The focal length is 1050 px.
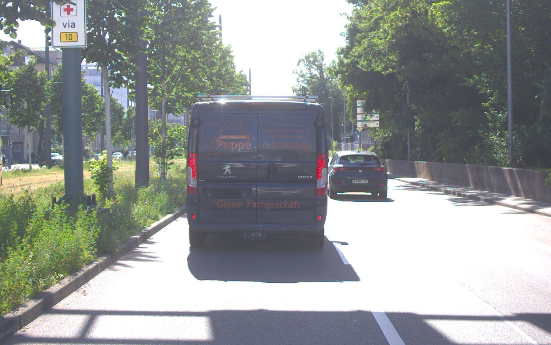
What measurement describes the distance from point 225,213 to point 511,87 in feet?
78.6

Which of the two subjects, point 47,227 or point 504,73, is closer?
point 47,227

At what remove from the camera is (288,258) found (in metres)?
14.2

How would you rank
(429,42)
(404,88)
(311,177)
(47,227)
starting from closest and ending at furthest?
1. (47,227)
2. (311,177)
3. (429,42)
4. (404,88)

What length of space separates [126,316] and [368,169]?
71.8 ft

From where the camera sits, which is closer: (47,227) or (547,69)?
(47,227)

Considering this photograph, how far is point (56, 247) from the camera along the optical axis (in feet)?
37.1

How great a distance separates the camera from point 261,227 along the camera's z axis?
568 inches

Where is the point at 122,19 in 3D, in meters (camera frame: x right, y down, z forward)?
(-3.21, -3.18, 22.14)

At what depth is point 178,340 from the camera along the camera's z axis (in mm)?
8266

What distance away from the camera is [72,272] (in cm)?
1124

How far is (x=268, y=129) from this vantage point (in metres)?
14.4

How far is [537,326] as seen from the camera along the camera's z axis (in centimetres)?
906

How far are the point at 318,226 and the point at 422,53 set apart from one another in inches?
1647

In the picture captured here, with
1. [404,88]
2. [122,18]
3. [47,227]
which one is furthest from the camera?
[404,88]

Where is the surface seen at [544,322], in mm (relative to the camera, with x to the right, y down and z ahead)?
(2350, 1303, 9251)

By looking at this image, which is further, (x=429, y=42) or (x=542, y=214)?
(x=429, y=42)

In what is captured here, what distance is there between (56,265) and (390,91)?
56.5 meters

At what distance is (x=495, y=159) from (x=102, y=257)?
25.5 m

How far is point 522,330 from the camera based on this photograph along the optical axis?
8979 mm

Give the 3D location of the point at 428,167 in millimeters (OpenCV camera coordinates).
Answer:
(7532, -237, 51781)

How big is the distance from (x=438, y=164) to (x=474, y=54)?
680cm

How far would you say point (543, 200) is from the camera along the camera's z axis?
27.0m
